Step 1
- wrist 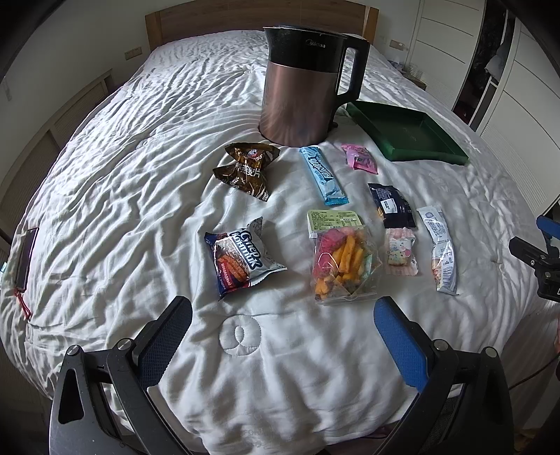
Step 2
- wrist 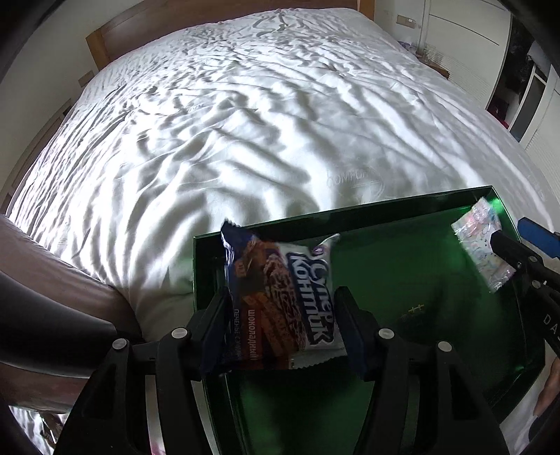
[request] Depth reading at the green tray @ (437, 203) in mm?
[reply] 153
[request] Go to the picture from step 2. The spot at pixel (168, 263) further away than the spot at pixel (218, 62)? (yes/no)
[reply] no
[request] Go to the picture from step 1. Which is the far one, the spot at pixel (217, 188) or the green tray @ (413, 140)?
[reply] green tray @ (413, 140)
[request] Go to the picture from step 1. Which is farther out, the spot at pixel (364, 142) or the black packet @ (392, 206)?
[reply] spot at pixel (364, 142)
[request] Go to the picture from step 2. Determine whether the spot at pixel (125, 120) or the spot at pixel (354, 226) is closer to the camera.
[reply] spot at pixel (354, 226)
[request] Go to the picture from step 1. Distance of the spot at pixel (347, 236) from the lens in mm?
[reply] 226
